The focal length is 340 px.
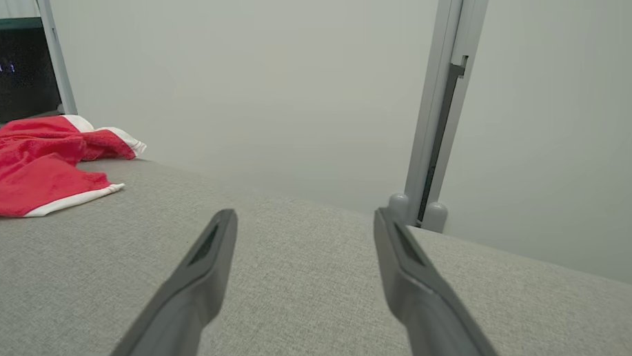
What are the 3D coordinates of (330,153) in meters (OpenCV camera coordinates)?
(0.030, -0.051, 0.732)

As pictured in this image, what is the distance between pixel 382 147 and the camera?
682 millimetres

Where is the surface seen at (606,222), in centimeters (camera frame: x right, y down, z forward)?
(47.7, 7.3, 56.8)

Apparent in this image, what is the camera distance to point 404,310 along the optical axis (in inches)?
3.18

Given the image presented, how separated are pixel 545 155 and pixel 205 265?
63.4cm

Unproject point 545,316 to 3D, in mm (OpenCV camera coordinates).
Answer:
(167, 101, 249)

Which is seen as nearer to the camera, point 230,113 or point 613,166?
point 613,166

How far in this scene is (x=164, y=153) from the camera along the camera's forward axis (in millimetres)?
943

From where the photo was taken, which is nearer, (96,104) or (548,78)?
(548,78)

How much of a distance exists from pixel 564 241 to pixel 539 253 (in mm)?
45

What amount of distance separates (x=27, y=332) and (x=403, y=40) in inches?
24.11

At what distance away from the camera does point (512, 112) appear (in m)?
0.565

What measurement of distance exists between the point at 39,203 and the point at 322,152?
0.512m

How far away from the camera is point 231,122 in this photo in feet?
2.646

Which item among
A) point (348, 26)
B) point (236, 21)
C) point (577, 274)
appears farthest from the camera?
point (236, 21)

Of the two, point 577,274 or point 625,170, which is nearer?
point 577,274

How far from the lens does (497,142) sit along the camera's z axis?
591mm

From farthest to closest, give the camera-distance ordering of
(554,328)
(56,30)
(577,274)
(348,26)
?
1. (56,30)
2. (348,26)
3. (577,274)
4. (554,328)

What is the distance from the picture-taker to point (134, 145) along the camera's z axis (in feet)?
1.662

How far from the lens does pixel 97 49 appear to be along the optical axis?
890 millimetres

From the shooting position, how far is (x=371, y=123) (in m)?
0.672

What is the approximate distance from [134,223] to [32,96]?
2354mm

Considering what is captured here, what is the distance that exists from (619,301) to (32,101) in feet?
8.857
